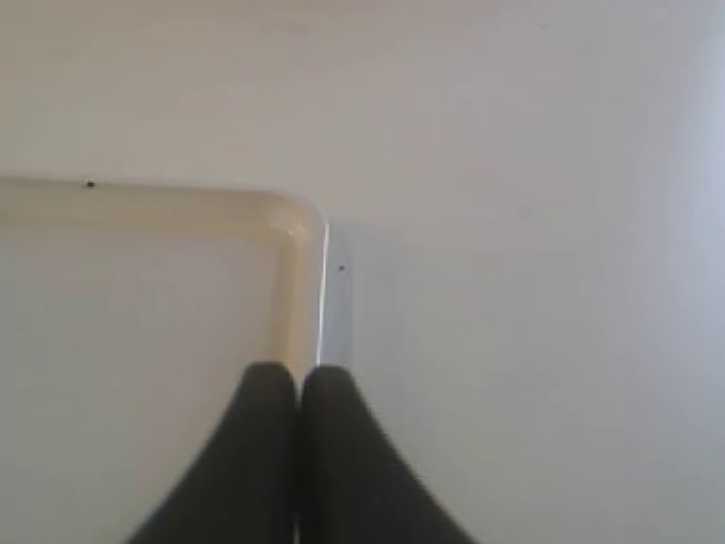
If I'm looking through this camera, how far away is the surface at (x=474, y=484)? 0.315m
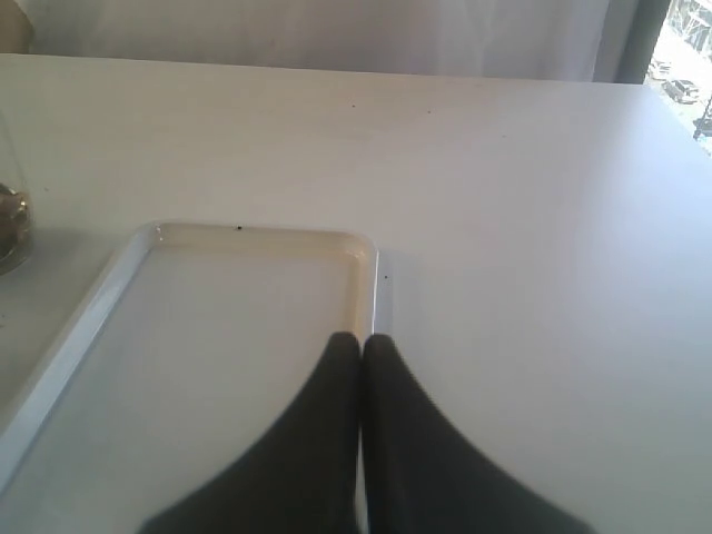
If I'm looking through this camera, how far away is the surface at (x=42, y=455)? 0.277m
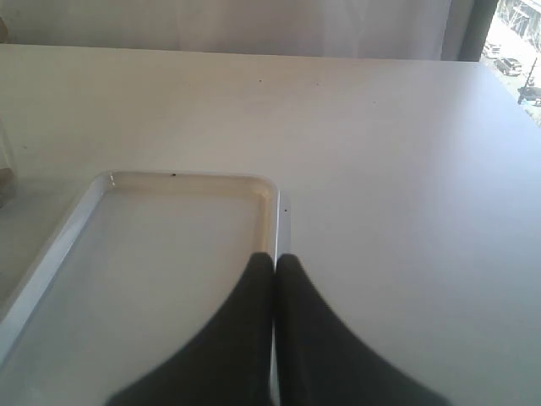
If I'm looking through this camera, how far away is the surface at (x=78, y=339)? 0.283m
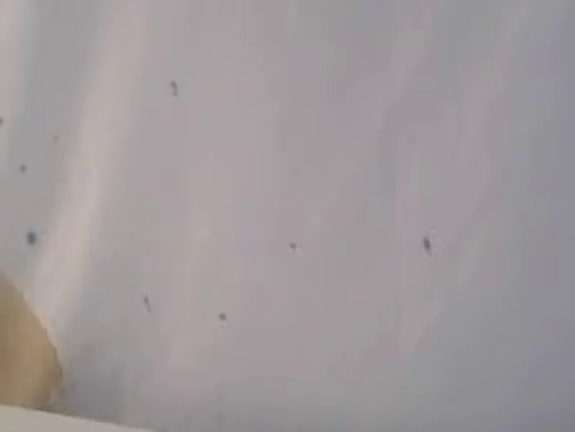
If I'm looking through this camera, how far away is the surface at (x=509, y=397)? 0.646m
